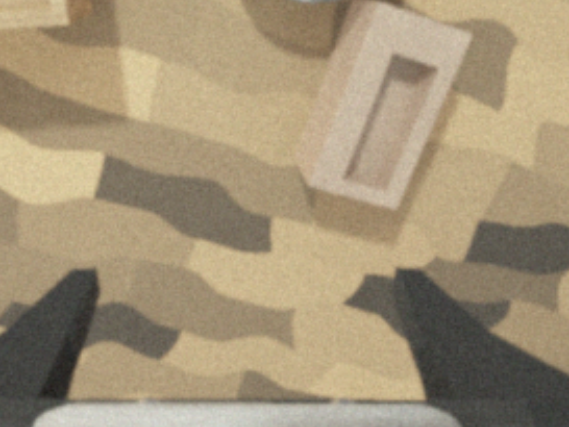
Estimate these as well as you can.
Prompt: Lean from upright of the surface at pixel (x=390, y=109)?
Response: 89 deg

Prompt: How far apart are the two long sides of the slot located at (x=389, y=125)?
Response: 0.036 m

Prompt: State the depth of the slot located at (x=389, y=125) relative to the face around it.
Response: 0.023 m

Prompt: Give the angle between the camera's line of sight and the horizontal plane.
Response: 64 deg

